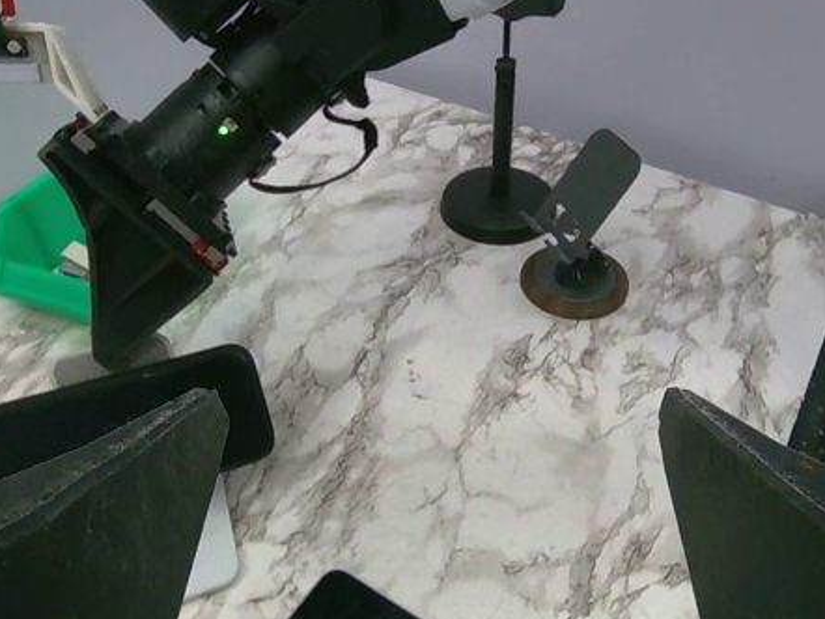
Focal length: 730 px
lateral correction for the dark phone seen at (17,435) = left
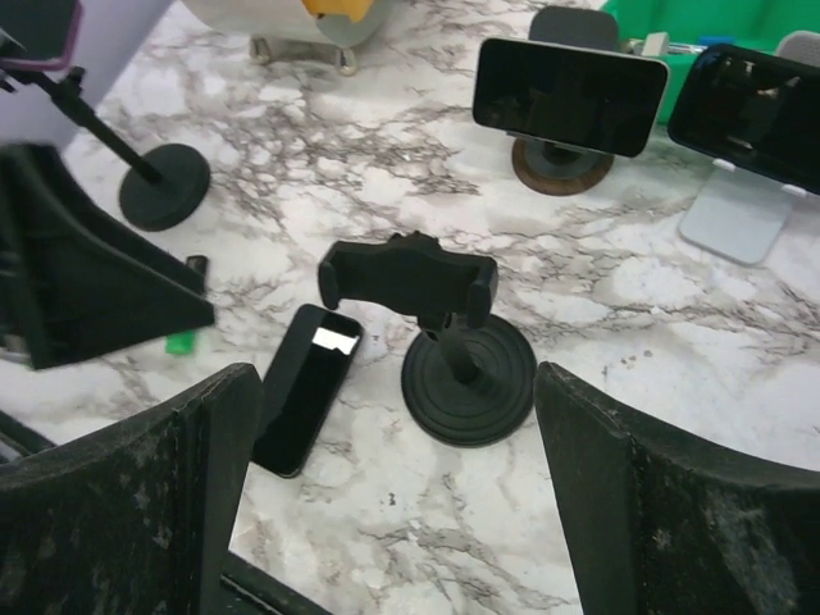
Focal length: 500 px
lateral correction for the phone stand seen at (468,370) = right
